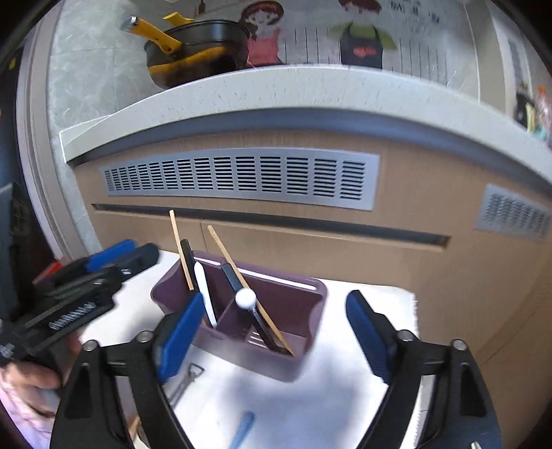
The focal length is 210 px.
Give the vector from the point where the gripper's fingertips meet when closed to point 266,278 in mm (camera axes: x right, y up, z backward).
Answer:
(-10, -12, -99)

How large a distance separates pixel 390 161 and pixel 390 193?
0.151 feet

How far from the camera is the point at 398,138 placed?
216 millimetres

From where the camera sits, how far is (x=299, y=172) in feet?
0.915

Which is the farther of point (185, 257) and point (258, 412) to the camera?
point (185, 257)

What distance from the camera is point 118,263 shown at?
0.122m

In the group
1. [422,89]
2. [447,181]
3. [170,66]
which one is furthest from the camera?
[170,66]

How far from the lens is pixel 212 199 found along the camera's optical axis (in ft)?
1.122

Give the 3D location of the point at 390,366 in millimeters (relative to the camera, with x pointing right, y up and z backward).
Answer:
(47, -53, -64)

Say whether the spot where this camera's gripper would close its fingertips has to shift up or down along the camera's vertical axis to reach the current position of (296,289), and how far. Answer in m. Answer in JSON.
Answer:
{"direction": "down", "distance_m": 0.021}

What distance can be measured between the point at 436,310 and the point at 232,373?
0.417m

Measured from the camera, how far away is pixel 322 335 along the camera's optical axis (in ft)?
0.892

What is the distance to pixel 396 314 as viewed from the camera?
0.904ft

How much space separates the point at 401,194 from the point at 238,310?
259mm

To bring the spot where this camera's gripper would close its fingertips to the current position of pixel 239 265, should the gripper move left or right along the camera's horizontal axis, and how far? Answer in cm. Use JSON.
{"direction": "left", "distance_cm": 4.2}

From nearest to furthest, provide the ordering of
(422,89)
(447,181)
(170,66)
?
(422,89) → (447,181) → (170,66)

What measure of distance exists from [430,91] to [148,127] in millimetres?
400

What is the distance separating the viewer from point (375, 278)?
13.21 inches

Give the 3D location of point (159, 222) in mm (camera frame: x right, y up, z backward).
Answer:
(-249, 24, -413)

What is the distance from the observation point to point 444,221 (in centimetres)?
24.8

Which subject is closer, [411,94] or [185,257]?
[411,94]

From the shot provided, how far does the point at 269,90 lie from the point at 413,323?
1.247 ft

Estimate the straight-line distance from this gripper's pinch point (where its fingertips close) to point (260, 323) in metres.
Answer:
0.113

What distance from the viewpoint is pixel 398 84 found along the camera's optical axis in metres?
0.161

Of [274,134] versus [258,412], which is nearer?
[258,412]

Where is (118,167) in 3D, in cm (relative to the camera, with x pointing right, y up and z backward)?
(-34.5, 14.7, -36.1)

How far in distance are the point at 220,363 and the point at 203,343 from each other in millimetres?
43
